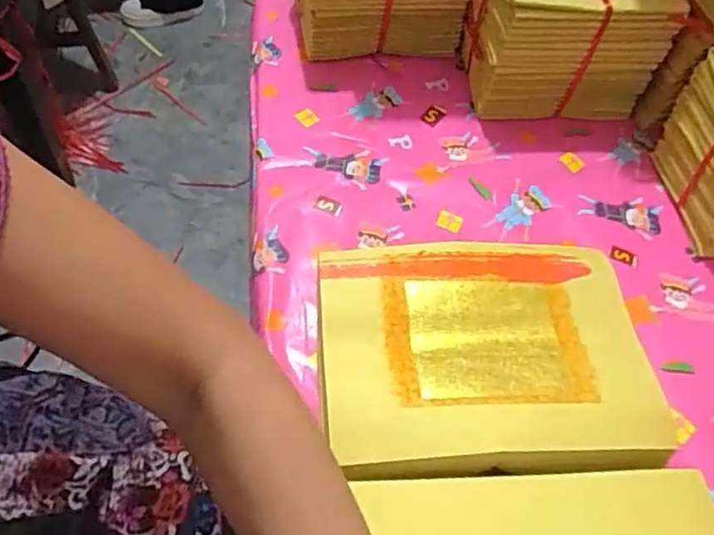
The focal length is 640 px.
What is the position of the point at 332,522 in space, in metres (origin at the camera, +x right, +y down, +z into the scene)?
(-0.011, 0.112, 0.308)

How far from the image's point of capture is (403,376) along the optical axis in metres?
0.442

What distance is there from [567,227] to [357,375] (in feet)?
0.819

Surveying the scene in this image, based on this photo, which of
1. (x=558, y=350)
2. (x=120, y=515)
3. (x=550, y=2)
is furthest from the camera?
(x=120, y=515)

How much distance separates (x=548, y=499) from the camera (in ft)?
1.376

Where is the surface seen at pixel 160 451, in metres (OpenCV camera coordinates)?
(-0.184, 0.167, 0.626)

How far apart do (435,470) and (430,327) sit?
3.77 inches

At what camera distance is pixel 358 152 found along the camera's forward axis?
59.2cm

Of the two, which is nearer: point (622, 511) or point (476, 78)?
point (622, 511)

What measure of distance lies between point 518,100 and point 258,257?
0.295 m

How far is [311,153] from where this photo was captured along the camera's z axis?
58.4cm

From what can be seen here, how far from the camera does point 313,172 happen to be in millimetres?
573

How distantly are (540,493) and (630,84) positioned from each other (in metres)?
0.391

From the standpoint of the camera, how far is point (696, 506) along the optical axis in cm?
43.1

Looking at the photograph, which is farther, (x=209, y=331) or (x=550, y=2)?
(x=550, y=2)

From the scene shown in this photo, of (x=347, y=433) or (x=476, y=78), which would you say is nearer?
(x=347, y=433)

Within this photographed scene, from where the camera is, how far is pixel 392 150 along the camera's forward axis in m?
0.600

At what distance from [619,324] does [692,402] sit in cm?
8.4

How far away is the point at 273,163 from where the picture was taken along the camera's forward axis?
575 mm

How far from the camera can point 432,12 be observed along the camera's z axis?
24.35 inches

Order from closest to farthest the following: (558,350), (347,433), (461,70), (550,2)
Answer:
1. (347,433)
2. (558,350)
3. (550,2)
4. (461,70)

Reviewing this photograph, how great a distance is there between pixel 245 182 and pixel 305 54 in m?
0.838

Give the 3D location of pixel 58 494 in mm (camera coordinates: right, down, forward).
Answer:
(-227, 168, 512)
